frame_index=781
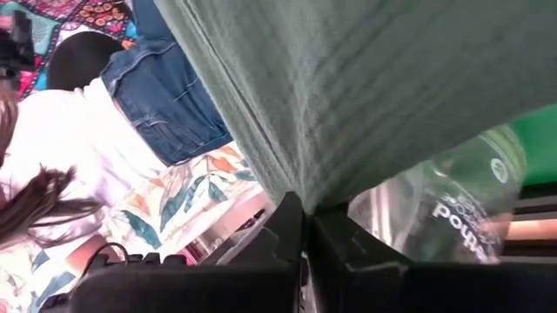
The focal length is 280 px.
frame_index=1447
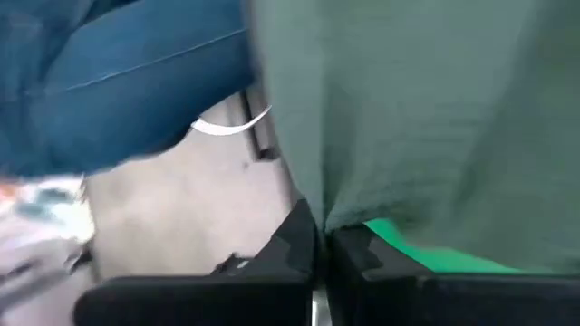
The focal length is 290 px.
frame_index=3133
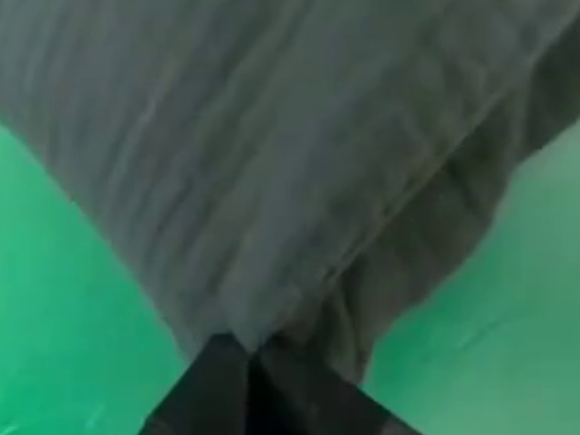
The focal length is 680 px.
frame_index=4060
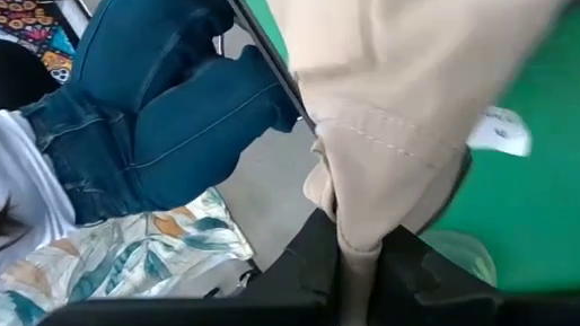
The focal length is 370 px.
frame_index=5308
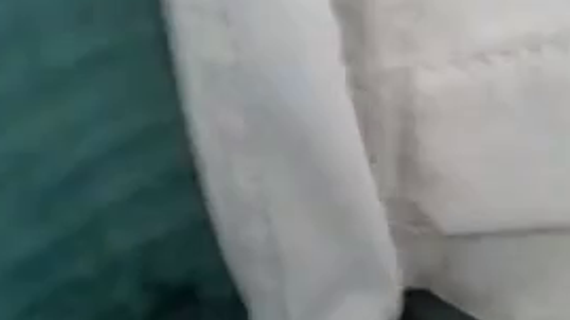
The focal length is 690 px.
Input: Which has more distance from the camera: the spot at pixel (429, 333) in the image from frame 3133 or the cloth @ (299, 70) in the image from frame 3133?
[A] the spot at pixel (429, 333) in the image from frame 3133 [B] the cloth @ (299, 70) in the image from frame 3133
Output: [A] the spot at pixel (429, 333) in the image from frame 3133
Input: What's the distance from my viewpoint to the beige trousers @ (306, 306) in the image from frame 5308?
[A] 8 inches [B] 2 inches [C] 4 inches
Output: [C] 4 inches
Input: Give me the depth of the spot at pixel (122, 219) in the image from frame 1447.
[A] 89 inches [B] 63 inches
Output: [B] 63 inches
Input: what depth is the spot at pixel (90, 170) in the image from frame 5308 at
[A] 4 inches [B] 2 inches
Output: [A] 4 inches
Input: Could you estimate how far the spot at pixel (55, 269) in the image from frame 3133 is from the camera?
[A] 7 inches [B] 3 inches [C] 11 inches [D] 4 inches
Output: [A] 7 inches
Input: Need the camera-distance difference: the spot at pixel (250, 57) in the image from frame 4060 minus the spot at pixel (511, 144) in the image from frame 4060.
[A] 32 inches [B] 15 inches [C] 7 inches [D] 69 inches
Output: [B] 15 inches
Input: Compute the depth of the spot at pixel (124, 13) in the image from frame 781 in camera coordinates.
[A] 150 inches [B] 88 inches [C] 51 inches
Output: [B] 88 inches
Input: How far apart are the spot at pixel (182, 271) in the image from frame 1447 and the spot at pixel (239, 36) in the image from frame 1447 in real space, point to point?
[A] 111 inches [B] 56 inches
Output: [B] 56 inches
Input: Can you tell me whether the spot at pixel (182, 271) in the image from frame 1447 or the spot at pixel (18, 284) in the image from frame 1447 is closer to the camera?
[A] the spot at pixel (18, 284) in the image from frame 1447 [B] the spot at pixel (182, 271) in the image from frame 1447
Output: [B] the spot at pixel (182, 271) in the image from frame 1447
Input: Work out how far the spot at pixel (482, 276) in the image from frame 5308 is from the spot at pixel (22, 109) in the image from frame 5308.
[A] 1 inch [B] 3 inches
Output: [B] 3 inches
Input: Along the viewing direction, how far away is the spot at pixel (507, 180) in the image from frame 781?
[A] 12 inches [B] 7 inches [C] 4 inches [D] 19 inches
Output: [B] 7 inches
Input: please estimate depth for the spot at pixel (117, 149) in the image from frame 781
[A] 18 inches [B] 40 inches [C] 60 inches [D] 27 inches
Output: [D] 27 inches
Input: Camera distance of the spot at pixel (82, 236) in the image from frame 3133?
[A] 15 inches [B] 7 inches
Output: [B] 7 inches
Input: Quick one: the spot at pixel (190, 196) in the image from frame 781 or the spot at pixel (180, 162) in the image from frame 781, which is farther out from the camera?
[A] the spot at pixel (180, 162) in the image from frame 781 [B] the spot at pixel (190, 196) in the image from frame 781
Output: [B] the spot at pixel (190, 196) in the image from frame 781
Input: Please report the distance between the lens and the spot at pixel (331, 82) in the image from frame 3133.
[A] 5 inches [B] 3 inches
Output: [A] 5 inches
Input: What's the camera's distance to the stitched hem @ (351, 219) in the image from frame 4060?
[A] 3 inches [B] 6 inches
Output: [A] 3 inches
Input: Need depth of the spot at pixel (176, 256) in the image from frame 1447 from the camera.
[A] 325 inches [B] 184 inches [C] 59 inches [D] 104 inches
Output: [C] 59 inches
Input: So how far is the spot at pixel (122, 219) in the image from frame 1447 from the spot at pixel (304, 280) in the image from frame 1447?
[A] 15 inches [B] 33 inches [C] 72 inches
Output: [C] 72 inches
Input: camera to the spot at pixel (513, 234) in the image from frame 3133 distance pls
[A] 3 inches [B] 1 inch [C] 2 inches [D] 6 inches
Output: [D] 6 inches
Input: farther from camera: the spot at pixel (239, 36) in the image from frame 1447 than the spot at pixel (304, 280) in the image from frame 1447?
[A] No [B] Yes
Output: [B] Yes
